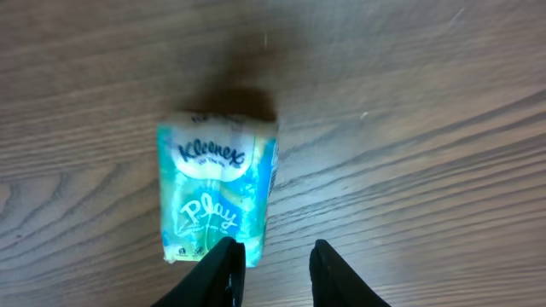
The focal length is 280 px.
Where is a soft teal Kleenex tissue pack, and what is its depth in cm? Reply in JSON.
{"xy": [217, 148], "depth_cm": 11.9}
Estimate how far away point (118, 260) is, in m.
0.178
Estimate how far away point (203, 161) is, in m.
0.121
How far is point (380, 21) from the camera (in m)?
0.121
